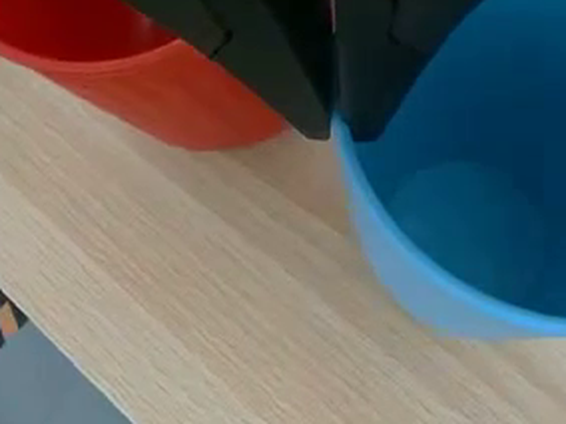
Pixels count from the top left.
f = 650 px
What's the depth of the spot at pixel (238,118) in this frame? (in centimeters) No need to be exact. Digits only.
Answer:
19
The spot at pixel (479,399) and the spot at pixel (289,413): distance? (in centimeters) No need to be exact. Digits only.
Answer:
6
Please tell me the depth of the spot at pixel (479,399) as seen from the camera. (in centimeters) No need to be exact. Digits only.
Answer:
20
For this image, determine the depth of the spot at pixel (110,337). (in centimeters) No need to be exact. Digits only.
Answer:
22
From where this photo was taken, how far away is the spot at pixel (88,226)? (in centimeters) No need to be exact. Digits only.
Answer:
23
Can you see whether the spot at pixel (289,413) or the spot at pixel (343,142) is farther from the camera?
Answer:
spot at pixel (289,413)
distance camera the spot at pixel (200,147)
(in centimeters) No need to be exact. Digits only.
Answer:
22
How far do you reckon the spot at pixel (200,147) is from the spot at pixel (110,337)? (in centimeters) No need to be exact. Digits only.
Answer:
7
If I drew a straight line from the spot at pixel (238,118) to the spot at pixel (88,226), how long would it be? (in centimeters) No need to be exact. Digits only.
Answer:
7
